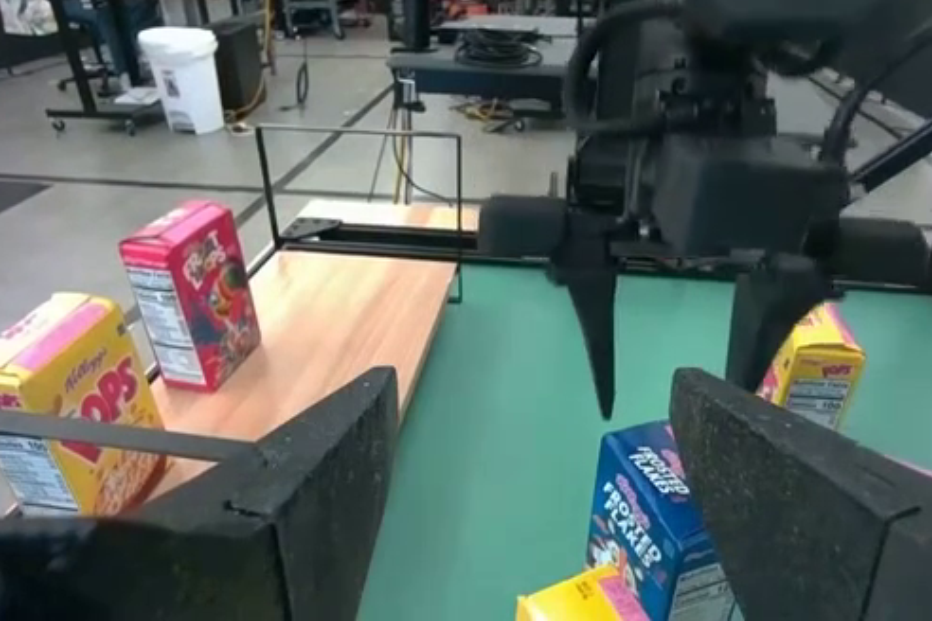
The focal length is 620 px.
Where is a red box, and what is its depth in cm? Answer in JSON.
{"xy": [182, 258], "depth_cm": 40.9}
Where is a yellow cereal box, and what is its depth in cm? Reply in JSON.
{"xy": [55, 368], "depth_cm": 29.7}
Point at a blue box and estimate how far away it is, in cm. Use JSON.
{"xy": [650, 538], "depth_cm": 28.2}
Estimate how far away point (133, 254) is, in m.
0.398
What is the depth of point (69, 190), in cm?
303.4
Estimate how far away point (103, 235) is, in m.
2.628
